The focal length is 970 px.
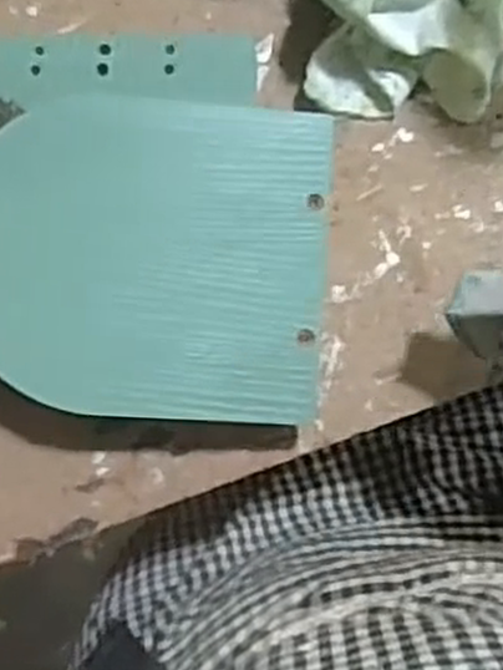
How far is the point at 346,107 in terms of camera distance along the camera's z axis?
490mm

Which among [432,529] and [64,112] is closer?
[64,112]

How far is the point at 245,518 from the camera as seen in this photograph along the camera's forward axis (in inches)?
22.48

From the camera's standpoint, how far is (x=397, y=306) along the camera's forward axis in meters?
0.492

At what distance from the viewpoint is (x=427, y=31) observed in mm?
457

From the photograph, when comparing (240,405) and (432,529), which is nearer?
(240,405)

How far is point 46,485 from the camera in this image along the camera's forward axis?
495 millimetres

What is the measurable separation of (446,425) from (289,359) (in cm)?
18.8

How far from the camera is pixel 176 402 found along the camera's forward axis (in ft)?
1.533

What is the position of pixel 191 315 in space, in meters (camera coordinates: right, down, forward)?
(-0.029, -0.009, 0.466)

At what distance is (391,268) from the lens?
19.32 inches

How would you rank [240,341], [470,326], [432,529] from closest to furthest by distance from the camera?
[470,326], [240,341], [432,529]

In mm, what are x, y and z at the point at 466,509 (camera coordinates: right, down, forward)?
(126, 103, 559)

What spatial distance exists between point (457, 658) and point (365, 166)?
0.262m

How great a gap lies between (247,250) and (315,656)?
0.662ft

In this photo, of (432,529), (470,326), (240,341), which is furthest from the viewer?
(432,529)

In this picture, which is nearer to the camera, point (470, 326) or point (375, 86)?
point (470, 326)

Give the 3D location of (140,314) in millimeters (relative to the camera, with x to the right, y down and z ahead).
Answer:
(-53, -10, 465)

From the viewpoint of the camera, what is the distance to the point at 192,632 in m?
0.463

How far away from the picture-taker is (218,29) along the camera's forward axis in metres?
0.489

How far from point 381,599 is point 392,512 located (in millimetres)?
151

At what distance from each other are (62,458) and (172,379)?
78 mm

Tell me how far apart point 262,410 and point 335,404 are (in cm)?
4.5
